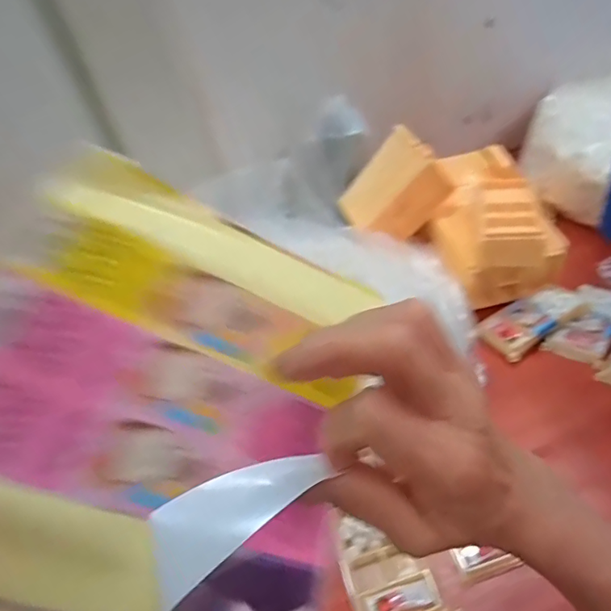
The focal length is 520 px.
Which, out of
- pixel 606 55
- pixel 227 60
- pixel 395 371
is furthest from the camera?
pixel 606 55

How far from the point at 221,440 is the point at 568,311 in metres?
0.538

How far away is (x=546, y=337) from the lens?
0.617 metres

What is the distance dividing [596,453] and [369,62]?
664 mm

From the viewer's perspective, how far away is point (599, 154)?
2.428ft

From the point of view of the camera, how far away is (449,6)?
0.891 metres

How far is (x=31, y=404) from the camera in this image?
223 mm

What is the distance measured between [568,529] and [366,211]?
58.6 centimetres

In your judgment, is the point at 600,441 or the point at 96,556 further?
the point at 600,441

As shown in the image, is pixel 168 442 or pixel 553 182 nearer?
pixel 168 442

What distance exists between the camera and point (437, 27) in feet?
2.908

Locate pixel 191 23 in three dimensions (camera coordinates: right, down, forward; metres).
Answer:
(-0.132, -0.348, 0.759)

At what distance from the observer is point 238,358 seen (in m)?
0.270

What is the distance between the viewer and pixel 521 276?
2.170 ft

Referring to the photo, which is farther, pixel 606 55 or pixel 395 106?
pixel 606 55

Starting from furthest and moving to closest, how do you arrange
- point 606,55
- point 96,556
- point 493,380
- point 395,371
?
point 606,55 > point 493,380 > point 96,556 > point 395,371

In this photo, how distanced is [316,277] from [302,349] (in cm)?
13.6

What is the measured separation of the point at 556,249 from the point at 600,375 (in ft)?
0.540

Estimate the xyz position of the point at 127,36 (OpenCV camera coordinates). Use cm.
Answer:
(-18.7, -29.1, 67.9)

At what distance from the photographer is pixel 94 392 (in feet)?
0.778

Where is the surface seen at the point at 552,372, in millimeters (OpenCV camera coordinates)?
(302, 81, 588)

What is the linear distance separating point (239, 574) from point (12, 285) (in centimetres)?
15.3

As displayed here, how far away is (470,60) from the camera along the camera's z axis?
36.64 inches
